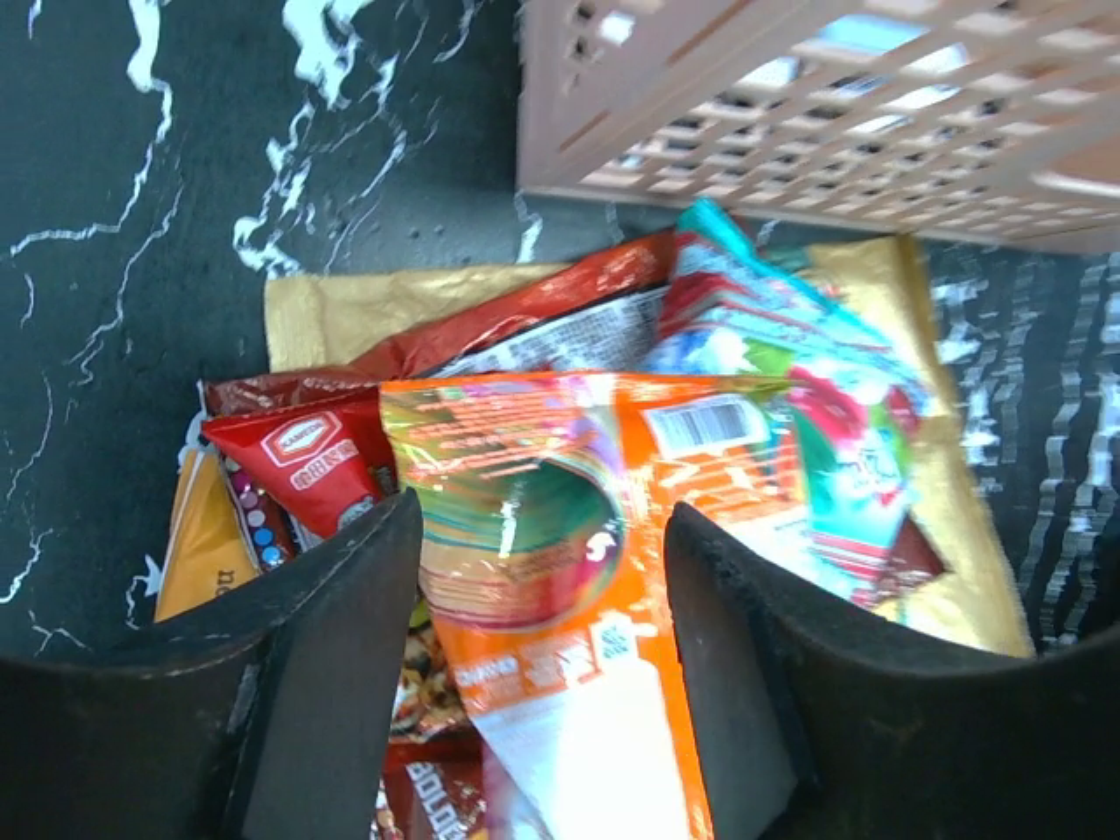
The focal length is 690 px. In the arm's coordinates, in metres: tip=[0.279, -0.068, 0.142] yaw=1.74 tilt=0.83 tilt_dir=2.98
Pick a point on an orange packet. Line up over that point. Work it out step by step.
Orange packet: at (525, 436)
Where the gripper would land: (498, 484)
Offset right in the picture ~ 0.009 m
Offset up in the picture ~ 0.012 m
Picture right, in the arm's axes = (cos(yaw), sin(yaw)) = (cos(1.74), sin(1.74)) = (-0.168, 0.986)
Picture up, in the arm's axes = (-sin(yaw), cos(yaw)) = (-0.986, -0.168)
Move = offset right * picture right + offset up * picture up = 0.009 * (-0.168, 0.986) + 0.012 * (-0.986, -0.168) = (-0.013, 0.007) m
Target = tip + move = (0.279, -0.068) + (-0.013, 0.007) = (0.266, -0.061) m
Distance to move = sqrt((-0.013)**2 + 0.007**2) = 0.015 m
Lined up before moving (within 0.02 m)? 0.015 < 0.02, so yes
